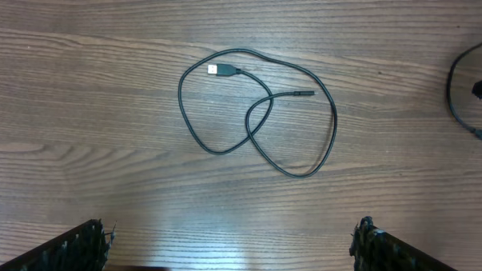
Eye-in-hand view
How far above or below the gripper's pointing line does the USB plug sit in the in-hand camera?
Answer: Up: 0.5 cm
Where along the depth axis is the USB plug, counting from the camera?
(a) 37.5 cm
(b) 19.9 cm
(c) 70.7 cm
(d) 133.3 cm
Answer: a
Side of the USB plug with respect to the end effector: left or right?
(a) right
(b) left
Answer: b
